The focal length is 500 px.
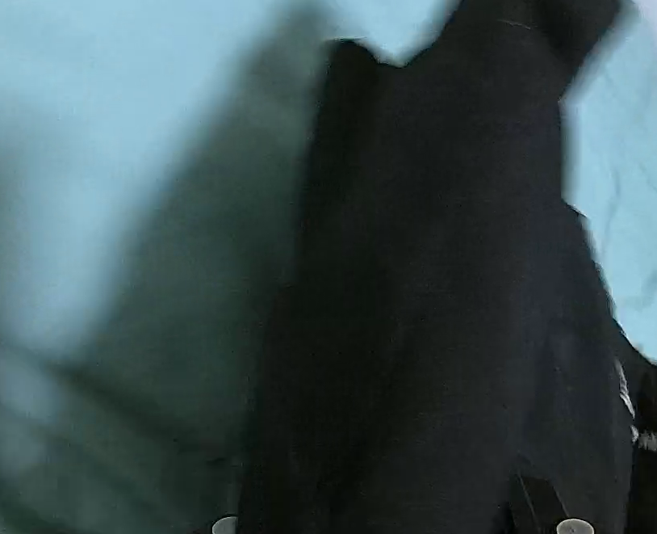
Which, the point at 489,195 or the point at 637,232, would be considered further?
the point at 637,232

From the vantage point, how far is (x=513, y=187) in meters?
0.11

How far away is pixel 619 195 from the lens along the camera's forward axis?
558 millimetres

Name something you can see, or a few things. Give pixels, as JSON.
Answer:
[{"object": "large black garment", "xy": [420, 278]}]

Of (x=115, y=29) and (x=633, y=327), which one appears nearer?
(x=115, y=29)

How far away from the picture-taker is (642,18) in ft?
2.09

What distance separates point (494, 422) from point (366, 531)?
0.03 metres

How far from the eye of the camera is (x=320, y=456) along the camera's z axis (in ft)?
0.28

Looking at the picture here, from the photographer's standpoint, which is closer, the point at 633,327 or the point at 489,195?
the point at 489,195

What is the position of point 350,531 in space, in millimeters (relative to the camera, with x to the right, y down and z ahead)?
(2, 43, 73)

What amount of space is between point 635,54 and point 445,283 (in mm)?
747

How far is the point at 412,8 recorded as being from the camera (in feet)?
0.89

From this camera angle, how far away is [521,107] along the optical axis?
0.12 meters

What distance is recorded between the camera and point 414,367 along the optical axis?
88mm

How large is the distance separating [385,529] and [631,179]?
2.219 feet

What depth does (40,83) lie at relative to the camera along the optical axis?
0.11 meters

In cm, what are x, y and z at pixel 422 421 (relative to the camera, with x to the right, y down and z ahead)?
(1.6, 2.7, 8.2)
